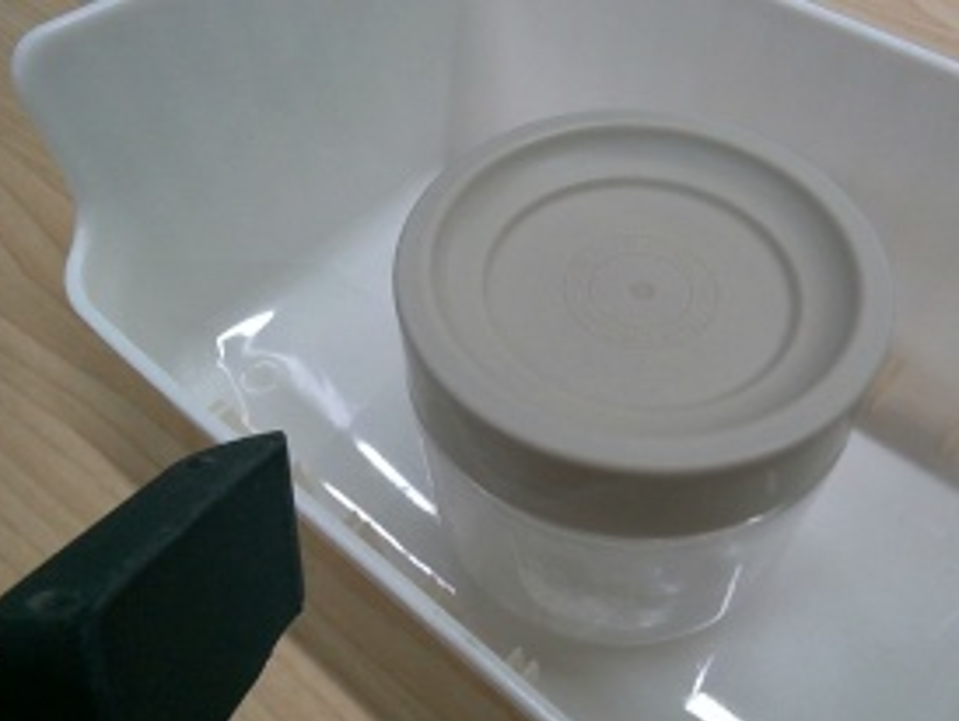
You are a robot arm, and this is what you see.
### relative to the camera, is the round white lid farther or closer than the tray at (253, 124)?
closer

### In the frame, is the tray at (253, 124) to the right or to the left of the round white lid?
left

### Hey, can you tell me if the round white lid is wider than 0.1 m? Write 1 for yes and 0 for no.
0

